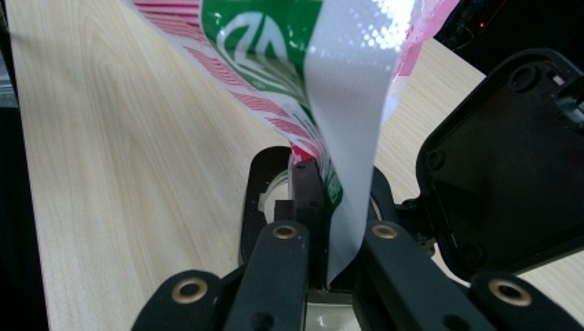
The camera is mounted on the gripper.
In this photo, of the surface at [163, 117] and the surface at [90, 298], the one closer to the camera is the surface at [90, 298].
Of the surface at [29, 257] and the surface at [150, 195], nearest the camera position is the surface at [150, 195].
In this image, the depth of the surface at [463, 127] is roughly 13.4 centimeters.
The camera sees the surface at [492, 174] at a depth of 11.4 centimeters.
The surface at [230, 286] appears at a camera distance of 6.3 centimeters.
The Euclidean distance from the surface at [163, 117] to the surface at [463, 127] measures 23.3 centimeters.
